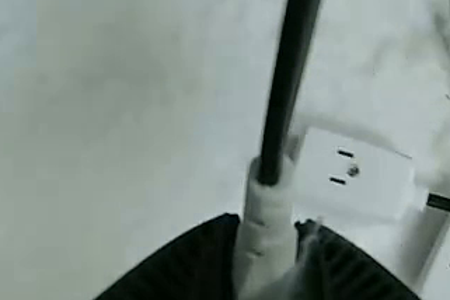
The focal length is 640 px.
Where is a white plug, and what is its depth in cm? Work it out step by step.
Position in the image: (346, 177)
Opposite edges: (346, 215), (365, 141)
Span in pixels = √((365 - 346)² + (215 - 141)²) = 76 px
Actual span ≈ 3.3 cm
Distance = focal length · actual span / span in pixels = 640 · 3.3 / 76 = 27.8 cm
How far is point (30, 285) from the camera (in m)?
0.254
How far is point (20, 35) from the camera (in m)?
0.283
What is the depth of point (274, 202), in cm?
11.5
